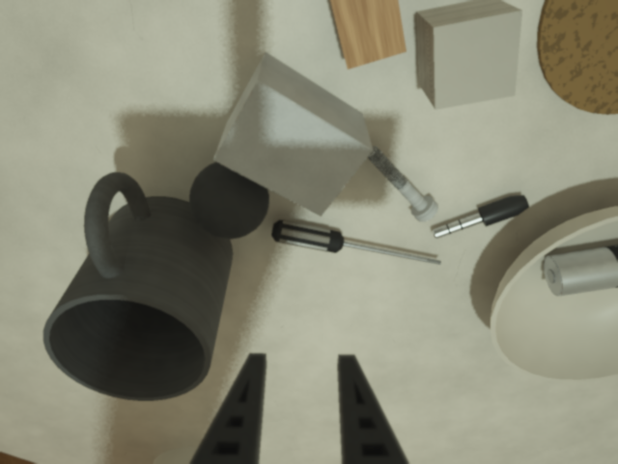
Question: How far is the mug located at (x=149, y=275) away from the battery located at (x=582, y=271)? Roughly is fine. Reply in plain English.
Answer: approx 25 centimetres

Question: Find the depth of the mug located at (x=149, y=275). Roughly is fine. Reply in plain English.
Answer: Estimated at 21 centimetres.

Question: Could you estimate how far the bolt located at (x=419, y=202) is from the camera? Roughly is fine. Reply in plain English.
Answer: Maybe 26 centimetres.

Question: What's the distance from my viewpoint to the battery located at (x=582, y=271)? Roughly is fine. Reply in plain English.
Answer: Somewhere near 27 centimetres.

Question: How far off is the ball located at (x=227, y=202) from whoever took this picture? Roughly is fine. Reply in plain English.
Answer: Depth: 22 centimetres.

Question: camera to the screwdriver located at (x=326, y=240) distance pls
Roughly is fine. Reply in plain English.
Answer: 27 centimetres from the camera.

